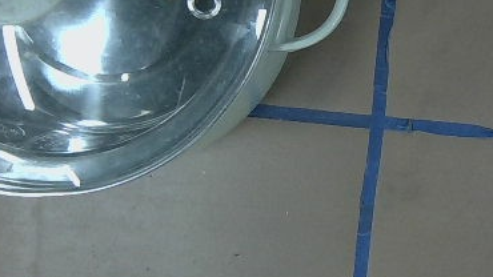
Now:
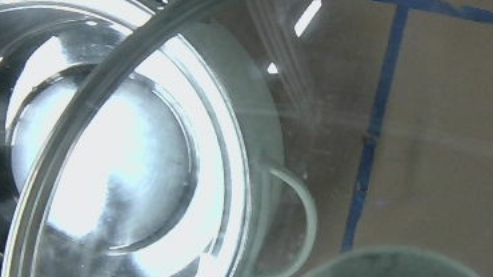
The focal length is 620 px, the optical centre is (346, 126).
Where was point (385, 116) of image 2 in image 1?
out of view
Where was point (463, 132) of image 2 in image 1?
out of view
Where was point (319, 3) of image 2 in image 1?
out of view
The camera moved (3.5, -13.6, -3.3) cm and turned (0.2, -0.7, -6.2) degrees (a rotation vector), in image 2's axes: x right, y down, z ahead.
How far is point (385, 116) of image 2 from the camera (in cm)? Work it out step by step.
In image 1: out of view, so can't triangulate
Estimated depth ~ 45.8 cm
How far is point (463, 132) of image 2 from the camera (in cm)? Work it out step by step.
In image 1: out of view, so can't triangulate
Estimated depth ~ 45.6 cm
